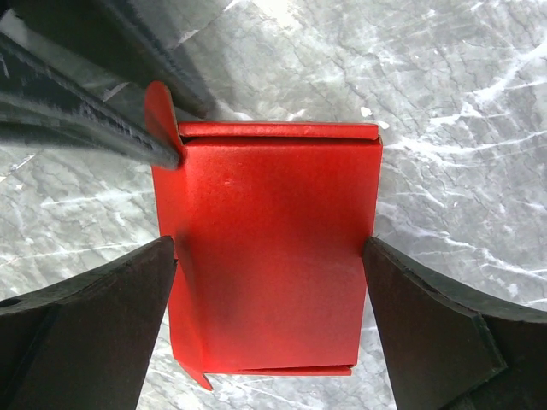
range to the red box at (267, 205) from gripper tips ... 0.019 m
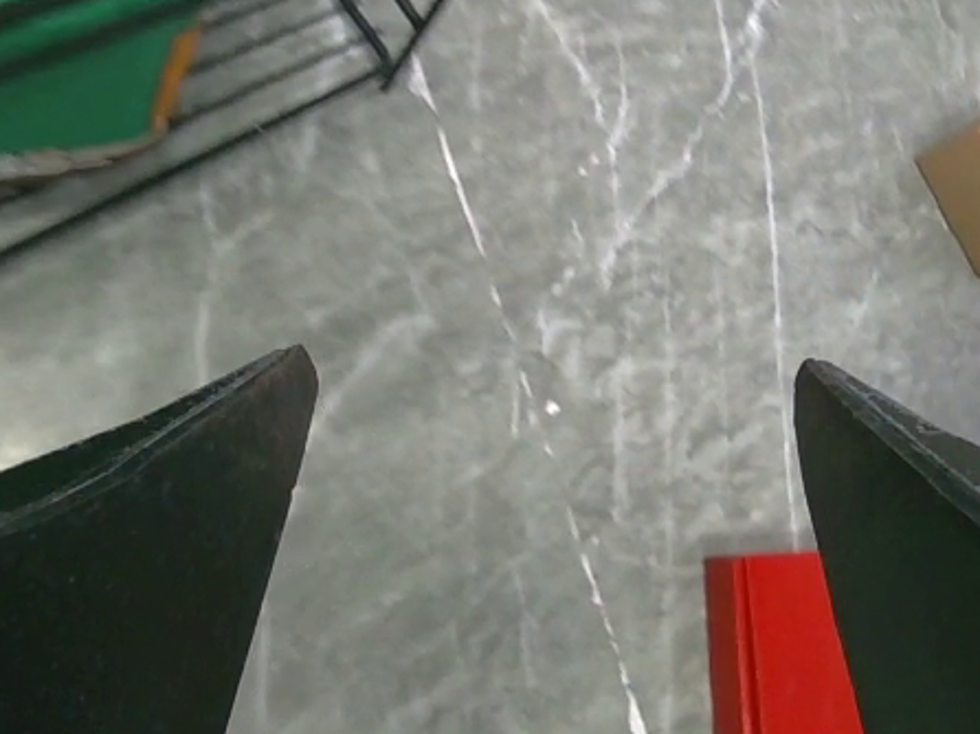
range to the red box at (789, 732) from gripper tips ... 0.309 m
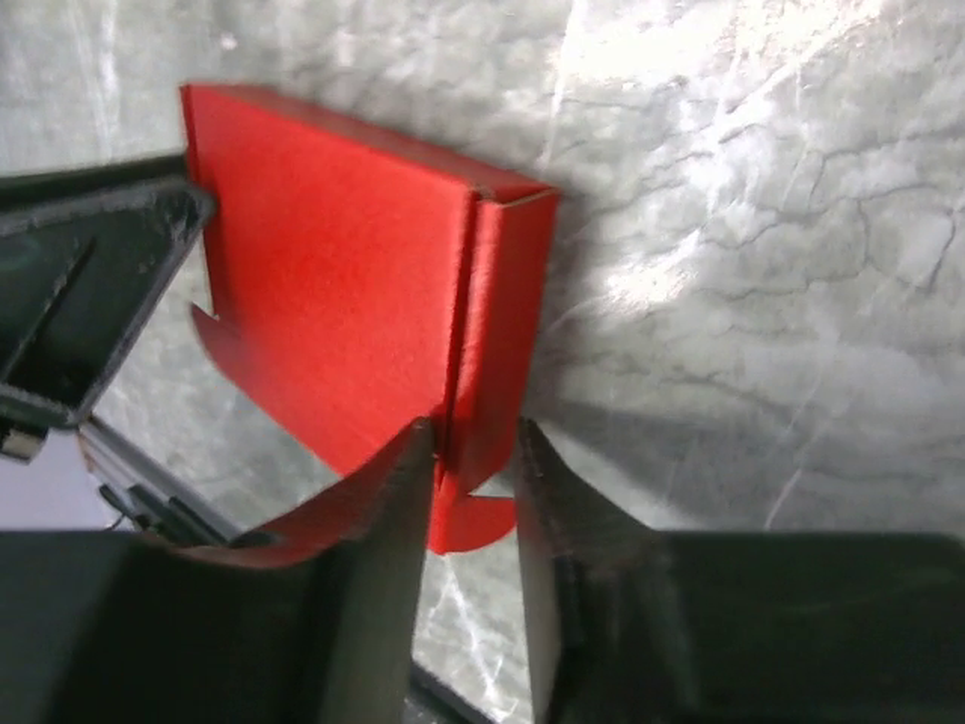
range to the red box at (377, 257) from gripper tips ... 0.049 m
